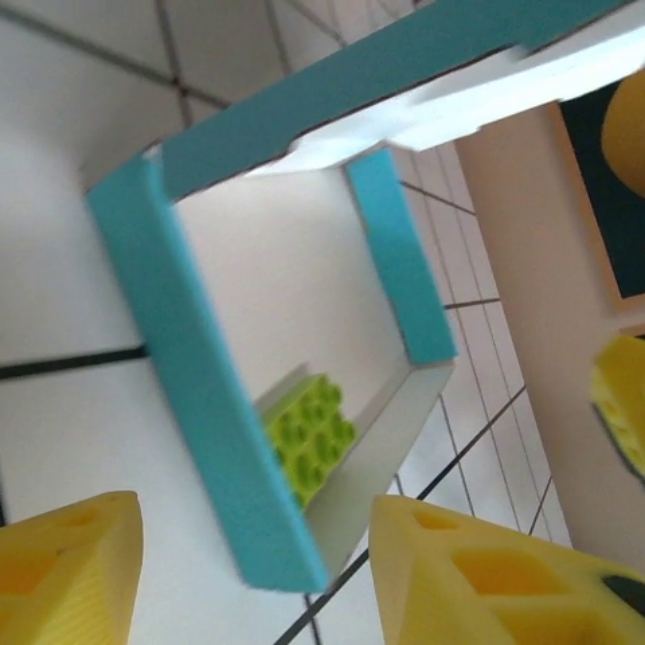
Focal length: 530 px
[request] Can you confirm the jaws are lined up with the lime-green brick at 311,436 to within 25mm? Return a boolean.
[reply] false
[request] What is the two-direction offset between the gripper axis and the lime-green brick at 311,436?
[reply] right 0.021m, down 0.048m
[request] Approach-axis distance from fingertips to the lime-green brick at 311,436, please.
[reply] 0.085m
